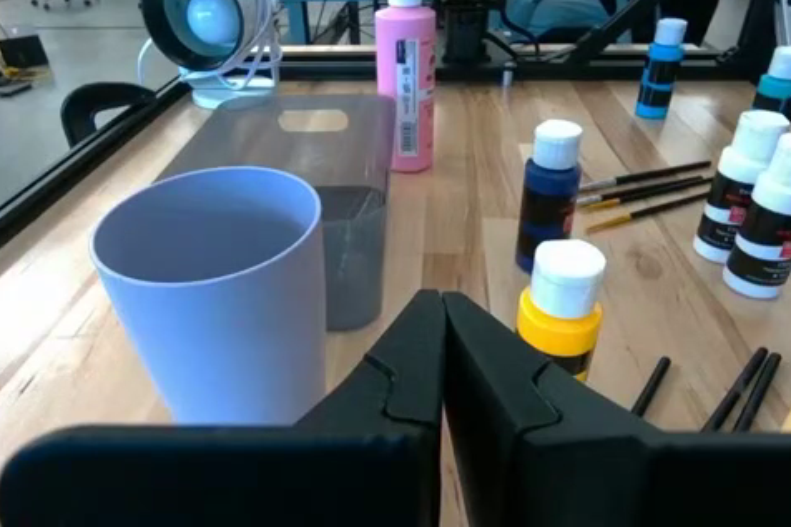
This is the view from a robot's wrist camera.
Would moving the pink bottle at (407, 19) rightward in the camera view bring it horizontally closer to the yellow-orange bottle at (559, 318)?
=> Yes
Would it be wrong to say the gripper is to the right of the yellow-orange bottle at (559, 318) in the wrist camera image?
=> Yes
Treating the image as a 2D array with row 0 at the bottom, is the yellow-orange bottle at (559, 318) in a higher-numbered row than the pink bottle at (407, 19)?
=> No
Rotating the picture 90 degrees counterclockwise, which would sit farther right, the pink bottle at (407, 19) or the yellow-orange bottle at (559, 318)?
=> The yellow-orange bottle
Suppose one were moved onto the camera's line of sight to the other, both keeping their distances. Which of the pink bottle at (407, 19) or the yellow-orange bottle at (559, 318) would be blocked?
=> The pink bottle
